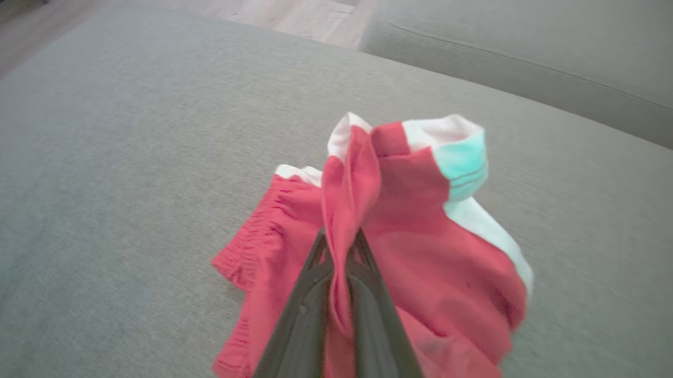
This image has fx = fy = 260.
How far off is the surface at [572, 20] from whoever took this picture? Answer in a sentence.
Relative to the camera, the surface at [572, 20] sits at a depth of 0.335 m.
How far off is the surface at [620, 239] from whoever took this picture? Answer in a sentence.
Relative to the camera, the surface at [620, 239] sits at a depth of 0.184 m.
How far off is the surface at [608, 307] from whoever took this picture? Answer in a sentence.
Relative to the camera, the surface at [608, 307] sits at a depth of 0.163 m.
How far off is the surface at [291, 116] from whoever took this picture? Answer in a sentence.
Relative to the camera, the surface at [291, 116] sits at a depth of 0.246 m.
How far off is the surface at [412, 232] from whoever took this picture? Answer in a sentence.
Relative to the camera, the surface at [412, 232] sits at a depth of 0.128 m.
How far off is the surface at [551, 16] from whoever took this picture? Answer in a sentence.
Relative to the camera, the surface at [551, 16] sits at a depth of 0.341 m.
